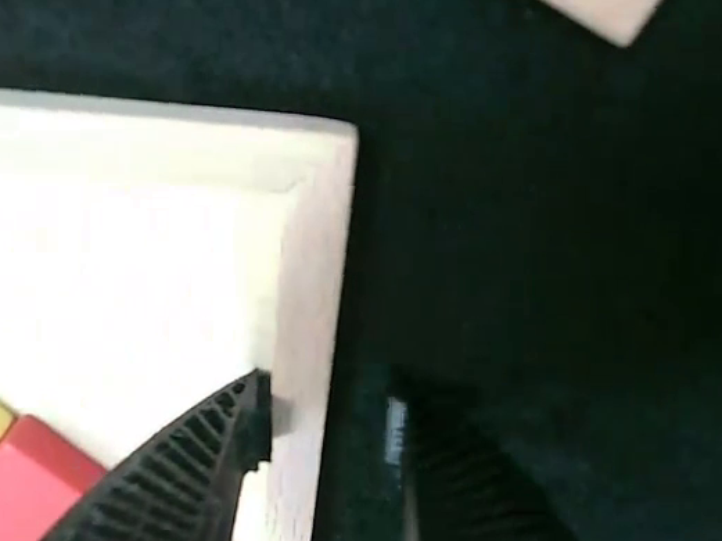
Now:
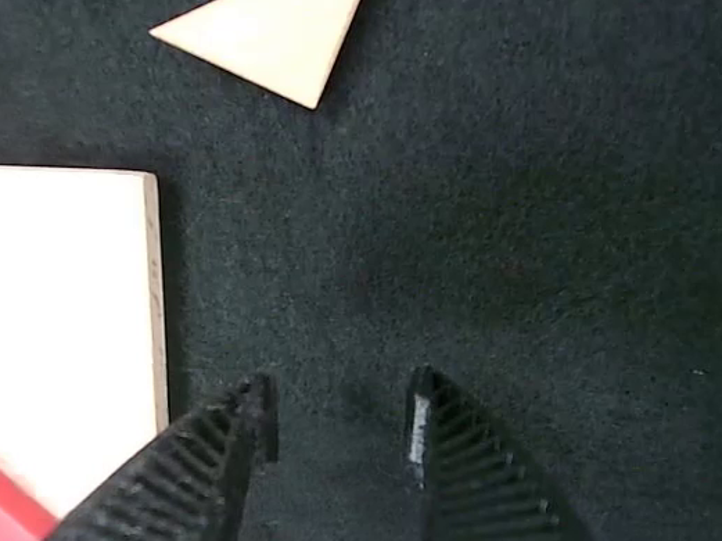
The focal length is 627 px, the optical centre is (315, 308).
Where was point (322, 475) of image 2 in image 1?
hidden
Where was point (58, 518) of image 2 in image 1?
hidden
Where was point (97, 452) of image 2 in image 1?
hidden
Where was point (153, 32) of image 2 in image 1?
out of view
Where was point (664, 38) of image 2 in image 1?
out of view
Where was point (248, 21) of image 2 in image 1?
out of view
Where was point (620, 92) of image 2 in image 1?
out of view
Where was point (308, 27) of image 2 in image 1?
out of view
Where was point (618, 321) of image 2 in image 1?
out of view
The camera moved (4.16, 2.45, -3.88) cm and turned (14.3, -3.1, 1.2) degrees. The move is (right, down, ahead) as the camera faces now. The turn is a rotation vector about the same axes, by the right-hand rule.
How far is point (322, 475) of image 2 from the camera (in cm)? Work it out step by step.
Match in image 1: hidden, so can't triangulate
Estimated depth ≈ 15.8 cm
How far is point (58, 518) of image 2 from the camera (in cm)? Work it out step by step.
Match in image 1: hidden, so can't triangulate
Estimated depth ≈ 16.4 cm
